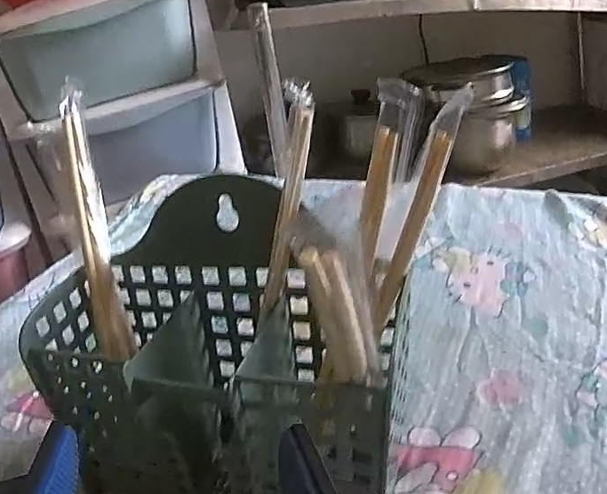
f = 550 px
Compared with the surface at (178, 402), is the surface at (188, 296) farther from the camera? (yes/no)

yes

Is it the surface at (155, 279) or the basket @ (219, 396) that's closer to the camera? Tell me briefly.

The basket @ (219, 396) is closer to the camera.

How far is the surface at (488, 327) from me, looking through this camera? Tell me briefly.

Looks like 37.8 centimeters.

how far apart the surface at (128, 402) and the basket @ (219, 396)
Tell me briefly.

roughly 4.9 centimeters

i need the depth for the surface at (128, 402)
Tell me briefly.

Approximately 22.5 centimeters.

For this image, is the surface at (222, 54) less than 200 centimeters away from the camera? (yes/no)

yes

